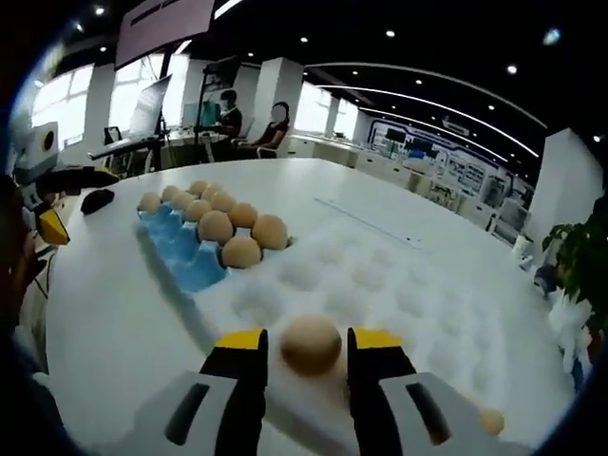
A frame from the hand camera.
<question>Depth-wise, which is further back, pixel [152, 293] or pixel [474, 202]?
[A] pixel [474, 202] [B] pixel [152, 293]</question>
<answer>A</answer>
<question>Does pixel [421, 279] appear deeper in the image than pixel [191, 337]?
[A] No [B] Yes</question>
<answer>B</answer>
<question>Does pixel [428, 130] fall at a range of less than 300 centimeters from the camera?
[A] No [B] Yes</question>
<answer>A</answer>
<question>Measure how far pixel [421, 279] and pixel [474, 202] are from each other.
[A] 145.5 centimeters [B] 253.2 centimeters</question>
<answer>B</answer>
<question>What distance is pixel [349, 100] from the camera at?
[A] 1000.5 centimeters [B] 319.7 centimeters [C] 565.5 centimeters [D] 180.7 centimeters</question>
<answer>C</answer>
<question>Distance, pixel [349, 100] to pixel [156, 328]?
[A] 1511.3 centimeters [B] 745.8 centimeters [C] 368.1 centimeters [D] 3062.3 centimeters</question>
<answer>B</answer>
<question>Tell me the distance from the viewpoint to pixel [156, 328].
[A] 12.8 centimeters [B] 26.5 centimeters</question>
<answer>A</answer>
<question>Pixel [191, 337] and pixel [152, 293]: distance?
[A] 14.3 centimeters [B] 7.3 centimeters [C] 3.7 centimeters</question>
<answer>B</answer>
